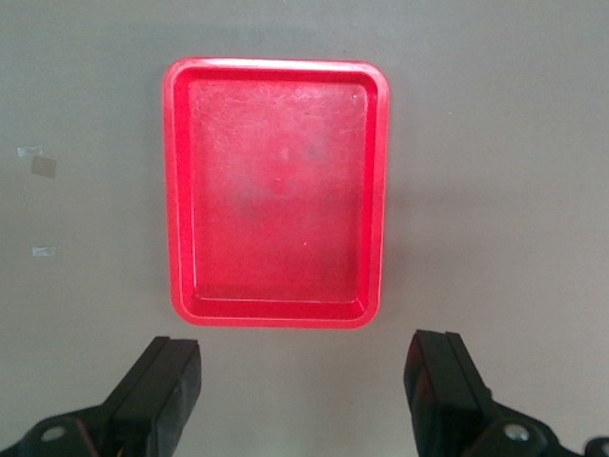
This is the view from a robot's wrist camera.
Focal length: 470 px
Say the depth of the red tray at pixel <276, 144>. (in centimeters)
58.5 centimeters.
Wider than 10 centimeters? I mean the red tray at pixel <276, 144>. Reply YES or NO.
YES.
